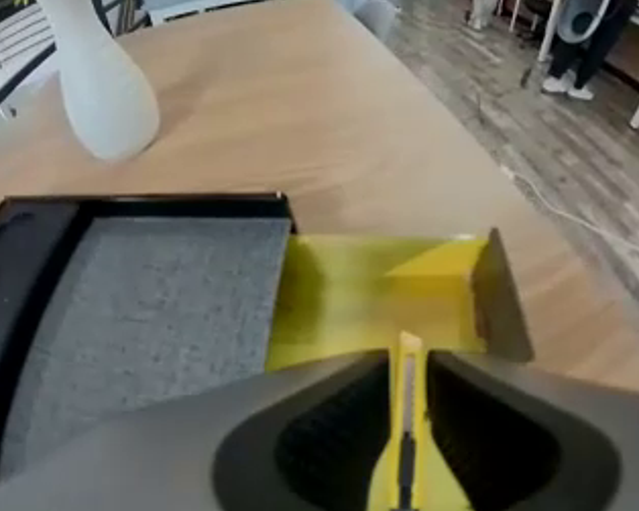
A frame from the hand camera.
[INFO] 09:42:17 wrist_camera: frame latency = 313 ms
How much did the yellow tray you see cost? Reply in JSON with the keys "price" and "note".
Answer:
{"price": null, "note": "I can't tell the price from a photo."}
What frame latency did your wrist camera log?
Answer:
313 ms
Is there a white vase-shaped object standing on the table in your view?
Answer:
Yes, a white vase-shaped object is standing on the table.
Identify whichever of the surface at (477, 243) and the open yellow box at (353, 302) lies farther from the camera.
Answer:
open yellow box at (353, 302)
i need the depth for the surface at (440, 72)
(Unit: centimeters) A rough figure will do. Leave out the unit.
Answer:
192
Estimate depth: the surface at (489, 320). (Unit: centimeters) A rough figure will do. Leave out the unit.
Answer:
17
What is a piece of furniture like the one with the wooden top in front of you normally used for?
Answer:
Working or putting things on
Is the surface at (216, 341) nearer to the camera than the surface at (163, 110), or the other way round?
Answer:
surface at (216, 341)
